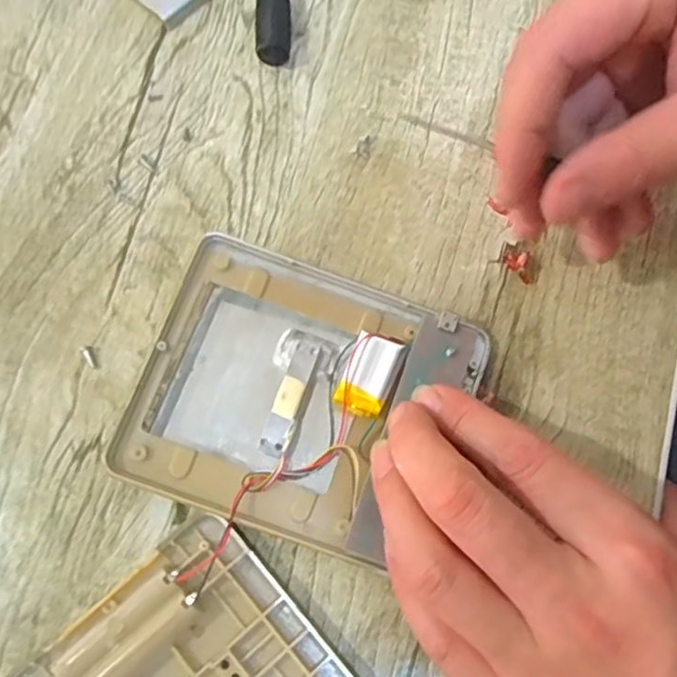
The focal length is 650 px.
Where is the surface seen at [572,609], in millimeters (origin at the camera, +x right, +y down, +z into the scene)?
(70, 81, 184)

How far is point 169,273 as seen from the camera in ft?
0.952

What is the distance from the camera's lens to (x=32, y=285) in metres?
0.294

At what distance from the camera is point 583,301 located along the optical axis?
0.268 metres

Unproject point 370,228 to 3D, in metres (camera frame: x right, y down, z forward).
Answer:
(0.014, -0.048, 0.288)

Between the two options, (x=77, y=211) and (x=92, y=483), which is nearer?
(x=92, y=483)

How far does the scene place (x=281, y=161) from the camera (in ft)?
0.991

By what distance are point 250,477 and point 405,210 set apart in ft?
0.433

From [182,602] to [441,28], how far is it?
0.276 m

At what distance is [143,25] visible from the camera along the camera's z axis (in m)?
0.330

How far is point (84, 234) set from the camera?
0.299m

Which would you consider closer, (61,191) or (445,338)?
(445,338)

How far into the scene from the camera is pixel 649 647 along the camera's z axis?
0.177 m

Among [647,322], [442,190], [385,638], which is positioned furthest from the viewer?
[442,190]

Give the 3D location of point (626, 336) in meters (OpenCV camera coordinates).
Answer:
(0.119, -0.001, 0.262)

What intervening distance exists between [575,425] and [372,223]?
122 mm

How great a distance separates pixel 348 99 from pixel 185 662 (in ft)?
0.812

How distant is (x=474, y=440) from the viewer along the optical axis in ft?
0.728

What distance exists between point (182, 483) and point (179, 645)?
0.195 ft

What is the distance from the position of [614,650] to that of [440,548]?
5.8cm

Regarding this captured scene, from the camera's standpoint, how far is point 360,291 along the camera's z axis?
0.270 meters

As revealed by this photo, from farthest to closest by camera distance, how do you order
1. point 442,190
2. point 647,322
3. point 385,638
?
point 442,190 → point 647,322 → point 385,638
